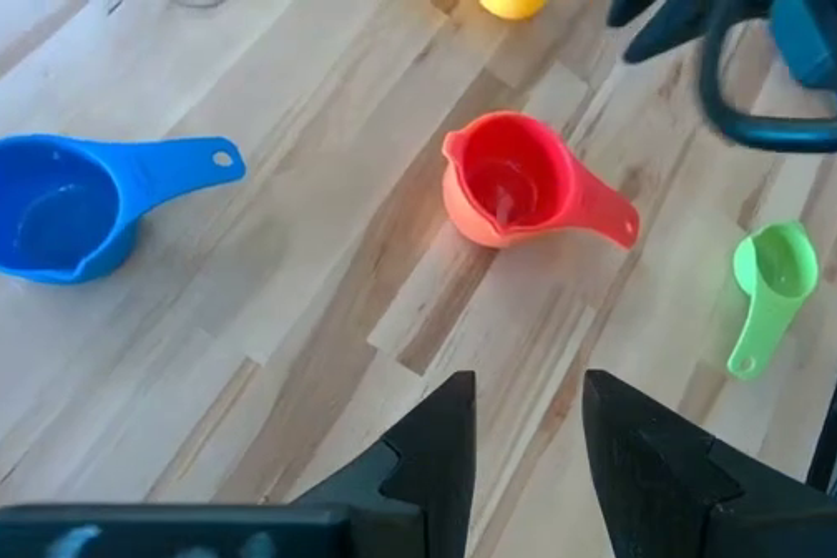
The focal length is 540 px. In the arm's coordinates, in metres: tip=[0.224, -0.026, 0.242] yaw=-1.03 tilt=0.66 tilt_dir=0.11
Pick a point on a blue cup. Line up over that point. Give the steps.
Blue cup: at (53, 193)
Going straight down, the gripper lands at: (382, 425)
Error right in the picture ≈ -0.196 m
Error up in the picture ≈ 0.130 m
Picture right, in the arm's axes = (cos(yaw), sin(yaw)) = (cos(-1.03), sin(-1.03)) = (0.515, -0.857)
Picture up, in the arm's axes = (-sin(yaw), cos(yaw)) = (0.857, 0.515)
Move = error right × picture right + error up × picture up = -0.196 × (0.515, -0.857) + 0.130 × (0.857, 0.515) = (0.010, 0.235) m
Goal = tip + move = (0.224, -0.026) + (0.010, 0.235) = (0.234, 0.209) m
Distance to move = √(0.010² + 0.235²) = 0.235 m
Already lined up (within 0.02 m)? 0.235 ≥ 0.02, so no
